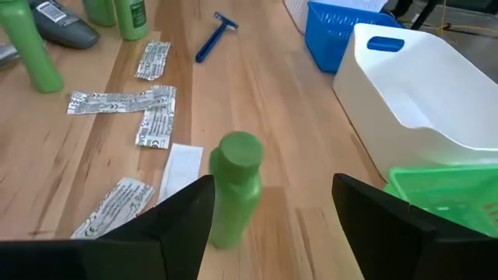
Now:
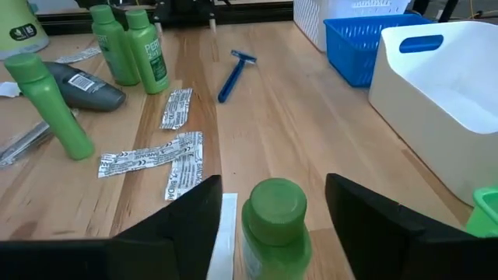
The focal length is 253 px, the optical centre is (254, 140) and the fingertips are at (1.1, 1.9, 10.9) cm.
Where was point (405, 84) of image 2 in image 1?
[364, 78]
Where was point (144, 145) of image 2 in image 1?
[117, 90]
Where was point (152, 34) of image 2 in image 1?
out of view
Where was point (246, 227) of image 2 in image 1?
[212, 167]
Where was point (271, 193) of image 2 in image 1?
[237, 142]
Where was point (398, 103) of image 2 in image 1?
[355, 93]
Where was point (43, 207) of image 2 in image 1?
[7, 133]
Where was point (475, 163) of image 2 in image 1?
[399, 150]
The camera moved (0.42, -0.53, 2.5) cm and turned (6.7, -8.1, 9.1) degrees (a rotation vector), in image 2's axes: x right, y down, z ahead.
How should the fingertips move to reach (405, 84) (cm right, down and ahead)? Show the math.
Match in image 1: (364, 78)
Lens distortion: small
Corrected for the turn = (364, 78) rotated by (-6.7, 8.1, -9.1) degrees = (396, 85)
Disparity in x = 396 - 405 = -9 px, too small to triangulate
Depth: about 24.4 cm
Right of the camera: about 14.8 cm
Down from the camera: about -5.4 cm
Offset = (right, down, depth) - fingertips = (14.8, -5.4, 24.4) - (1.1, 1.9, 10.9) = (13.7, -7.3, 13.5) cm
If I closed now, would that point be between the fingertips? no
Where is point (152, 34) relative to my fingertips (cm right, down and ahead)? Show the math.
Match in image 1: out of view, so can't triangulate
Depth: about 29.7 cm
Right of the camera = (x - centre x) * depth / focal length = (152 - 254) * 29.7 / 253 = -12.0 cm
Down from the camera = (y - centre y) * depth / focal length = (34 - 140) * 29.7 / 253 = -12.4 cm
Offset = (right, down, depth) - fingertips = (-12.0, -12.4, 29.7) - (1.1, 1.9, 10.9) = (-13.1, -14.3, 18.8) cm
If I closed now, would that point be between the fingertips? no
